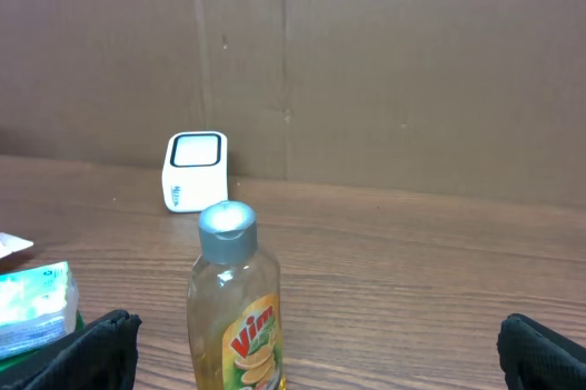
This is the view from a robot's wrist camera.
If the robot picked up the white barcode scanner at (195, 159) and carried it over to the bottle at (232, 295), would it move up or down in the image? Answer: down
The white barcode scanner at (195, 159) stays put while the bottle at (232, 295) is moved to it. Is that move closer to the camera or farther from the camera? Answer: farther
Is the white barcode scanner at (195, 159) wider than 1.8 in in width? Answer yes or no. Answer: yes
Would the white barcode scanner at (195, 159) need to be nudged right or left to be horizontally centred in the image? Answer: right
